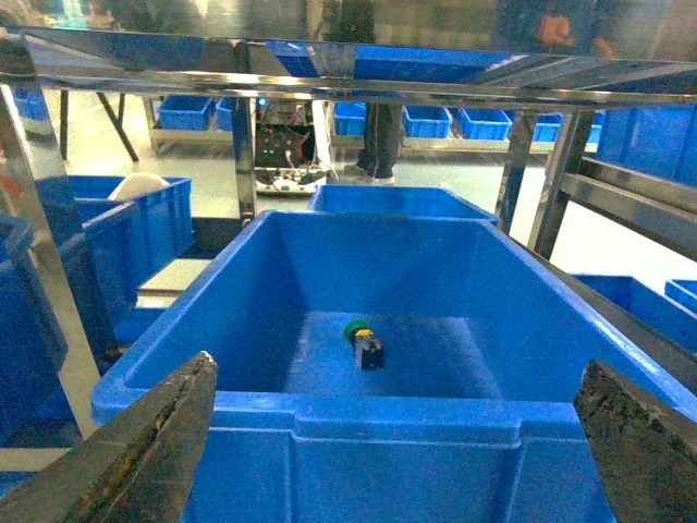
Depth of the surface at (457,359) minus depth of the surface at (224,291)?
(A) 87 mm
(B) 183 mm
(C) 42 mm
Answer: B
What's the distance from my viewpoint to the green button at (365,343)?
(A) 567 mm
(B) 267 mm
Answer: A
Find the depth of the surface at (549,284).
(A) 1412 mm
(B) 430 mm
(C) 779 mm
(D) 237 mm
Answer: B
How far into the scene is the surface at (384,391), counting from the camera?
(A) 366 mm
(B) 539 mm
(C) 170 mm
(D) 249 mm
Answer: B
